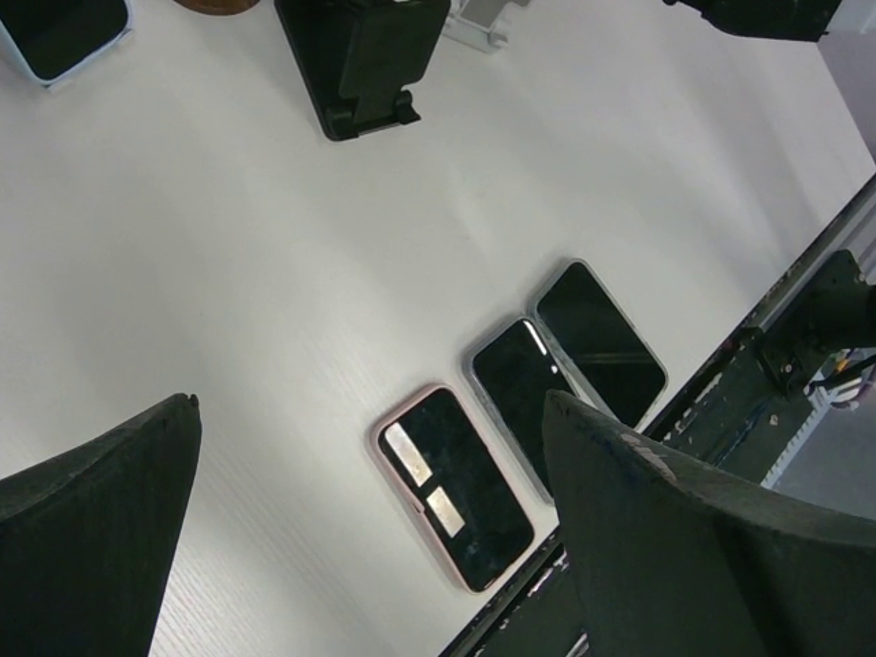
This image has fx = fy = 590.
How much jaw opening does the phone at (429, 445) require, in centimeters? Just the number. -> 7
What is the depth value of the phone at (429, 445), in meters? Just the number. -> 0.43
